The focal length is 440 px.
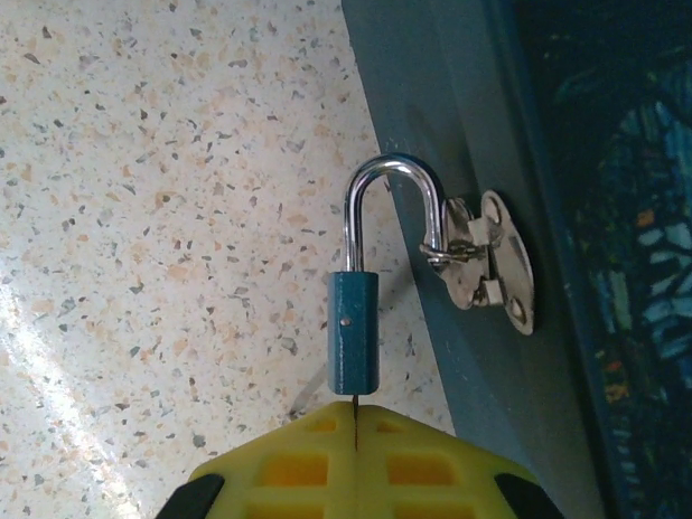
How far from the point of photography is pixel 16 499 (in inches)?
4.55

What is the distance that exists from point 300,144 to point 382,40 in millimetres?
37

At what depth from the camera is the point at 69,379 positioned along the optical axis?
11.7cm

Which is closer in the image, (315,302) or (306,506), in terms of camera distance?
(306,506)

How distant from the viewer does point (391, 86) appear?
0.340ft

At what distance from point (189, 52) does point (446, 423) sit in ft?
0.43

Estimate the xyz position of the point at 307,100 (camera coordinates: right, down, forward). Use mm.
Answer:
(-11, -45, 125)

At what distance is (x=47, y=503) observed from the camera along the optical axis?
11.7 centimetres

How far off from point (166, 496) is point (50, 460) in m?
0.03

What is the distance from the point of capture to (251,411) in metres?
0.12

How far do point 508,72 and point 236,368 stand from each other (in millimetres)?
101

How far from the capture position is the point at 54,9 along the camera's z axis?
11.5 cm

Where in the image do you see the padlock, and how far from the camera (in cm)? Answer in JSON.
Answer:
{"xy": [355, 331], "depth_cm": 8.6}

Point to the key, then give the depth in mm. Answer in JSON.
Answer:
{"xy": [355, 406], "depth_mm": 87}

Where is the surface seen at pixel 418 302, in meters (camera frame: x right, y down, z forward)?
(0.022, 0.013, 0.132)

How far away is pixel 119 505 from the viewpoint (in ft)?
0.39

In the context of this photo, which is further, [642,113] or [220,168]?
[220,168]

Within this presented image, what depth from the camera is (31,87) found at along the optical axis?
114mm
